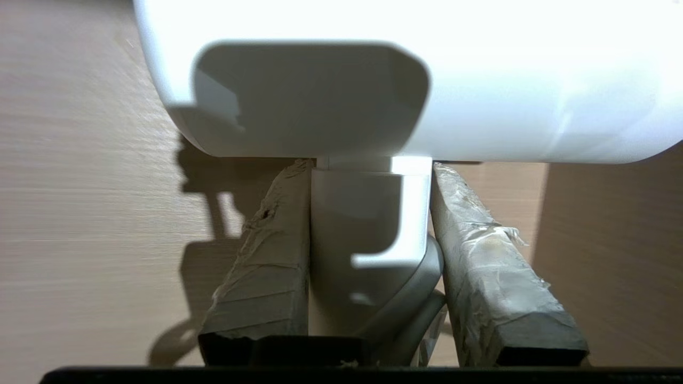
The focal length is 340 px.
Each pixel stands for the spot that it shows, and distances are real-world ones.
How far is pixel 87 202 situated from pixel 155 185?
62 millimetres

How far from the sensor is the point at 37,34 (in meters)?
0.306

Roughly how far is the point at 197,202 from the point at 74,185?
11.0 centimetres

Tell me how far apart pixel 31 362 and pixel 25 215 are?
5.82 inches

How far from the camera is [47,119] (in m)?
0.317

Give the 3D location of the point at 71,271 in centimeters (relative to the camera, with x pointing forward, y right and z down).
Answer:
(33.9, -26.7, 7.8)

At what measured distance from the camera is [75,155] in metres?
0.327

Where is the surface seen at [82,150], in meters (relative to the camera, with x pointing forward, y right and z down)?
(0.328, -0.247, -0.040)

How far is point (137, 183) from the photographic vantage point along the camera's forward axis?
34.7 centimetres

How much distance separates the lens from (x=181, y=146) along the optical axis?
0.350 metres

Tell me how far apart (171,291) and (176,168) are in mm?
133

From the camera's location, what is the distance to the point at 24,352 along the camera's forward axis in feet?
1.105

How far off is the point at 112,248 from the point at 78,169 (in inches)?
3.28

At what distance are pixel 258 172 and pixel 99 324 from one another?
0.740 ft

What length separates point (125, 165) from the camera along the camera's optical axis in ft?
1.119

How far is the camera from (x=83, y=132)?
1.070ft

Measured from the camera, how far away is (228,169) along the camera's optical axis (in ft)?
1.222

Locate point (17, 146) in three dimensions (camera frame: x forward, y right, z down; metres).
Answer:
(0.313, -0.294, -0.042)
